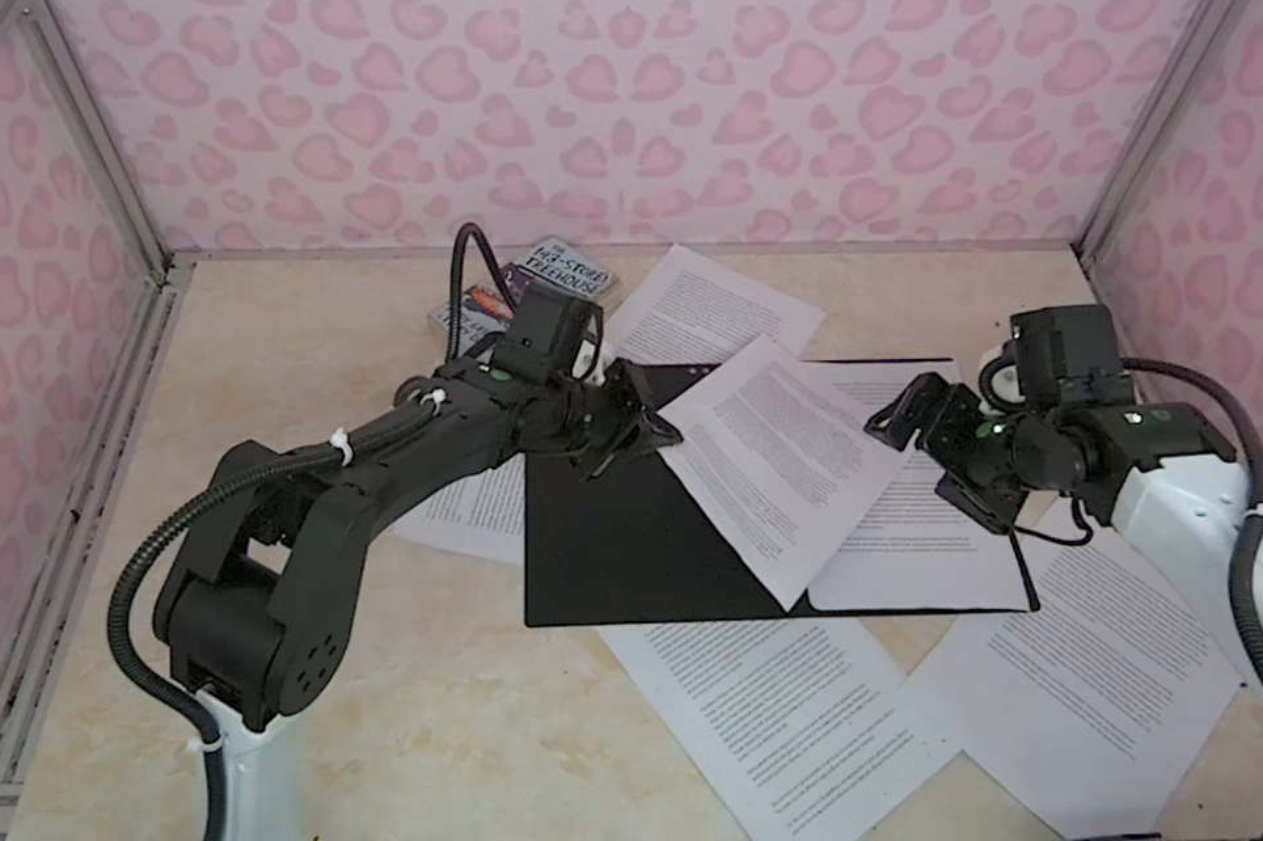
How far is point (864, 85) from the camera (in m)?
1.093
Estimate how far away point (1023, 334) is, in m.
0.689
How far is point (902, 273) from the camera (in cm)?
121.7
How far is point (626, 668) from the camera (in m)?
0.892
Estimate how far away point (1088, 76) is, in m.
1.085
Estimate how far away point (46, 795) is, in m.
0.837
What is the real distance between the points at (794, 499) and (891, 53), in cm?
49.6
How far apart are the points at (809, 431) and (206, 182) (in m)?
0.763
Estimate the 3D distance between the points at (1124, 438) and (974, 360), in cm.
57.1
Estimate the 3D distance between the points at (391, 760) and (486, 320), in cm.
48.5
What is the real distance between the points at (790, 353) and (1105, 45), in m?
0.469
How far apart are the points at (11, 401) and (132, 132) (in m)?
0.337
